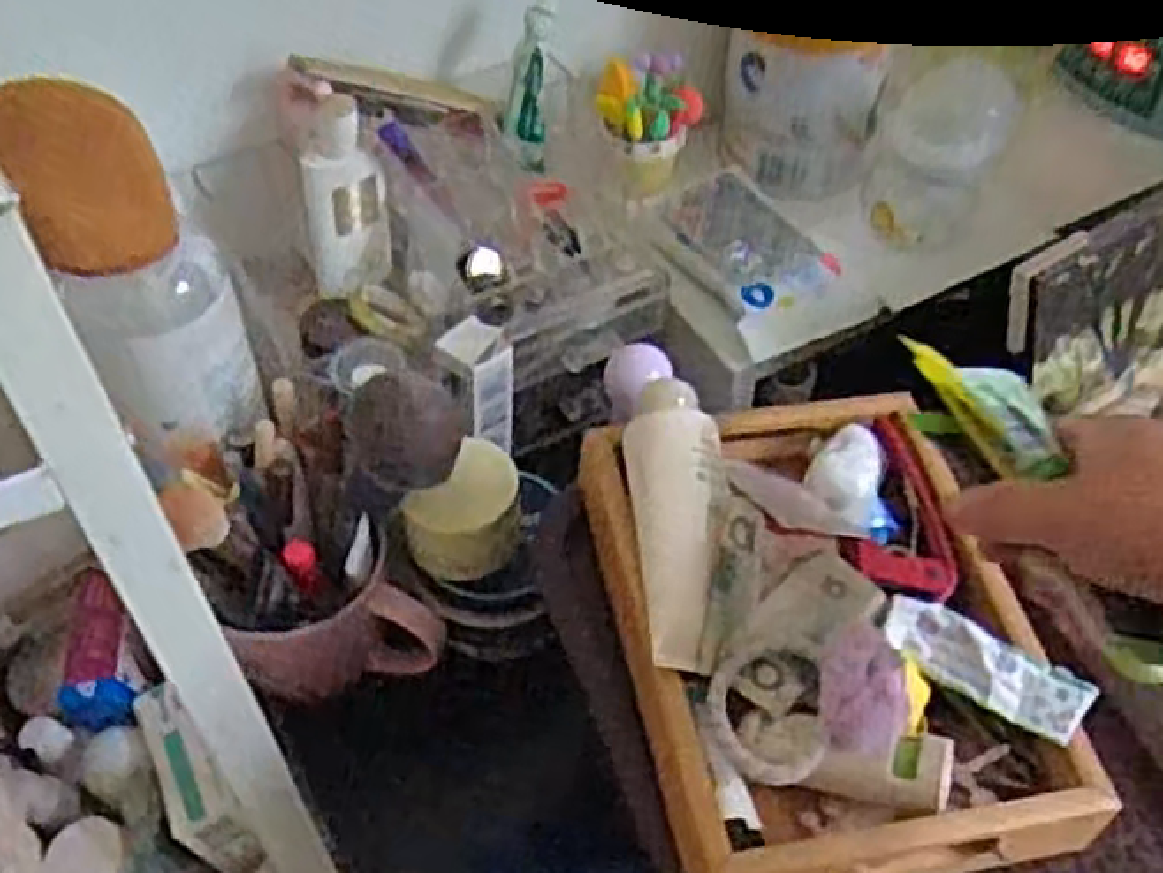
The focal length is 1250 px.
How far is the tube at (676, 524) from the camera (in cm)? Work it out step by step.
Edges: (671, 377), (671, 669)
Real size ≈ 11.3 cm
Size in pixels = 669 − 377 = 292 px
Distance = focal length × real size ÷ size in pixels = 1250 × 11.3 ÷ 292 = 48.4 cm
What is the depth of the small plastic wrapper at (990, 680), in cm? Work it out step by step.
Edges: (886, 616), (1084, 719)
Real size ≈ 8.4 cm
Size in pixels = √((1084 − 886)² + (719 − 616)²) = 223 px
Distance = focal length × real size ÷ size in pixels = 1250 × 8.4 ÷ 223 = 47.1 cm
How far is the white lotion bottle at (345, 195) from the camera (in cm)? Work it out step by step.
Edges: (332, 93), (356, 291)
Real size ≈ 10.7 cm
Size in pixels = √((356 − 332)² + (291 − 93)²) = 199 px
Distance = focal length × real size ÷ size in pixels = 1250 × 10.7 ÷ 199 = 67.2 cm
